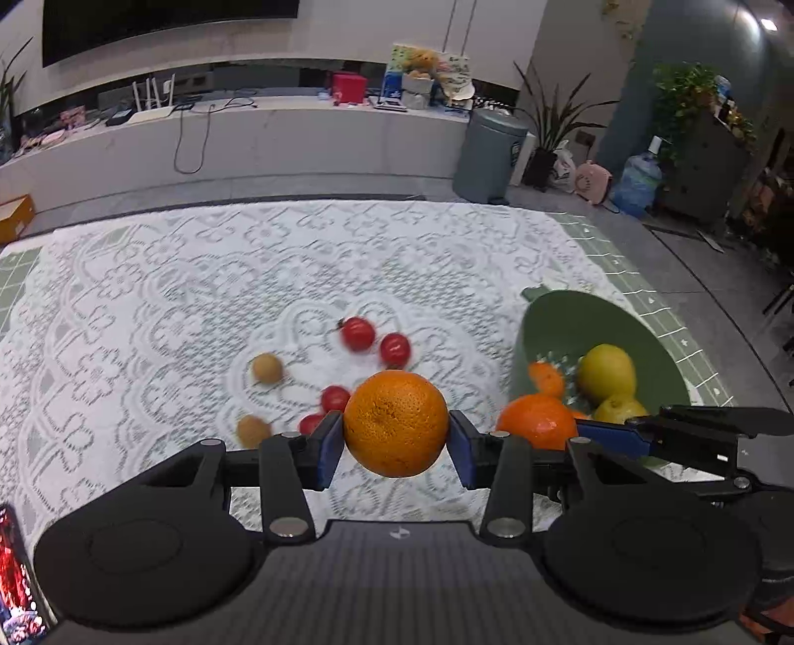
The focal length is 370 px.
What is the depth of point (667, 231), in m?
2.063
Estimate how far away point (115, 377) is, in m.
0.273
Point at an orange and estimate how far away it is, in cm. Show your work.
Location: (396, 423)
Edges: (396, 369), (396, 478)
Span in pixels = 478 - 369 = 109 px
True span: about 4.3 cm
Depth = focal length * true span / span in pixels = 370 * 4.3 / 109 = 14.6 cm
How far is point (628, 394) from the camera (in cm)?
30.8
